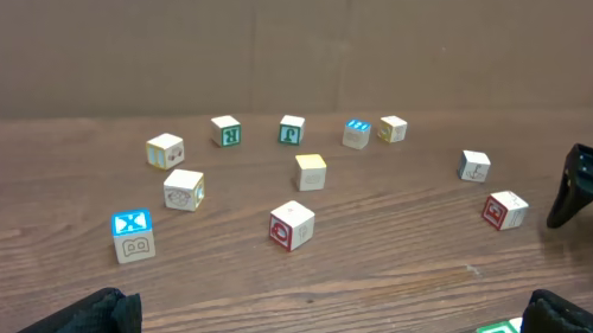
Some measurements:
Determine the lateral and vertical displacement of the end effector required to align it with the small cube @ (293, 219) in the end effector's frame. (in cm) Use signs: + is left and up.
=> [+2.1, -11.7]
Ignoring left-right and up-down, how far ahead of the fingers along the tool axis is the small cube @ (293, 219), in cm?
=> 22.6
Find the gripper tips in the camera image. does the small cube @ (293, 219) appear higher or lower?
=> higher
